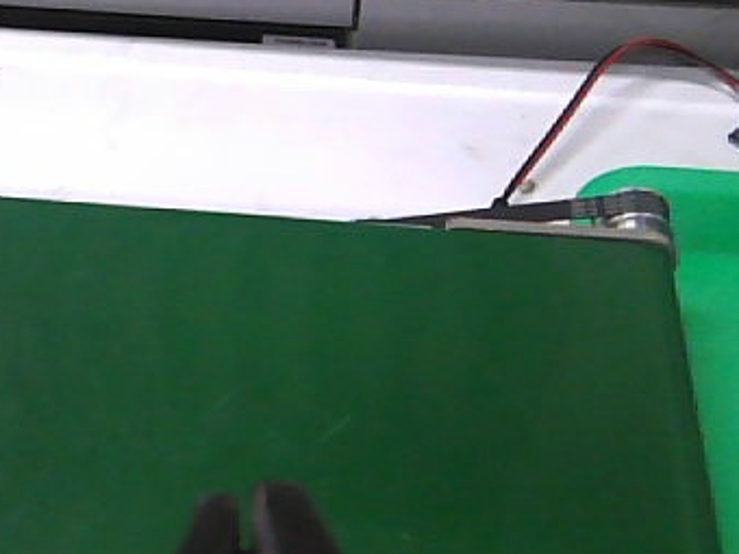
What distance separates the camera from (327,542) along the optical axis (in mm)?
96

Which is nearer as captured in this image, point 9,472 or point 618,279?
point 9,472

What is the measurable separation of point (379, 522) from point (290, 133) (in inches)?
9.74

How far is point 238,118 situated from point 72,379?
21.5 cm

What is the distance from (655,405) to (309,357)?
10.7 centimetres

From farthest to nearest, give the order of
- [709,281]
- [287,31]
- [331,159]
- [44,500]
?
[287,31], [331,159], [709,281], [44,500]

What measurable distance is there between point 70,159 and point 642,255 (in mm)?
259

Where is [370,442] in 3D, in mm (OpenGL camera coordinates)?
(0, -50, -328)

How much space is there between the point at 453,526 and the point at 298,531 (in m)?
0.22

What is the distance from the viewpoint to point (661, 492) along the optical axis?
324 mm

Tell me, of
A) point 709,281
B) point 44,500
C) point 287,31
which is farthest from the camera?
point 287,31

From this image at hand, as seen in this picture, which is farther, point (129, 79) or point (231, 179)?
point (129, 79)

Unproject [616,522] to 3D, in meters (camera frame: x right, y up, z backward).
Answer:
(0.069, -0.070, -0.317)

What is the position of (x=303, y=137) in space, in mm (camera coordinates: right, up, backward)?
(-31, 66, -509)

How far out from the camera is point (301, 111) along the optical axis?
1.710 feet

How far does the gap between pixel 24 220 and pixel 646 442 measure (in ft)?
0.72

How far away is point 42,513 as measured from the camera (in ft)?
0.99

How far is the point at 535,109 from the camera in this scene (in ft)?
1.75

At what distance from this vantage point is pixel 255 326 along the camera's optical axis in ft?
1.16

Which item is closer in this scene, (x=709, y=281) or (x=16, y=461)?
(x=16, y=461)

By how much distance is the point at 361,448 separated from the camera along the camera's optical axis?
32.6cm

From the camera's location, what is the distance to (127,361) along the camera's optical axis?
339mm

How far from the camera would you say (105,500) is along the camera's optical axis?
307mm
